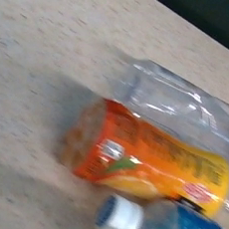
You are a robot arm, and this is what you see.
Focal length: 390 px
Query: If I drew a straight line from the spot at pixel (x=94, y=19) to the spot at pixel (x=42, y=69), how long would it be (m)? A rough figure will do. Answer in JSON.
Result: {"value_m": 0.10}
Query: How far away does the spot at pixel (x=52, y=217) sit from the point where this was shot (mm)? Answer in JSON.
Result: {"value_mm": 284}
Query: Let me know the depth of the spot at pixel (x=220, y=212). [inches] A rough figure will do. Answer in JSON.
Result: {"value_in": 13}
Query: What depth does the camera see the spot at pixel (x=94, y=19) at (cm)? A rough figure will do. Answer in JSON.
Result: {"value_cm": 42}
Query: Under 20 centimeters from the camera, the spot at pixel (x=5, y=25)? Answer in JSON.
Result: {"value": false}
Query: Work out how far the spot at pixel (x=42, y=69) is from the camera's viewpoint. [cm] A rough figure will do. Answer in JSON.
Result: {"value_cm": 35}
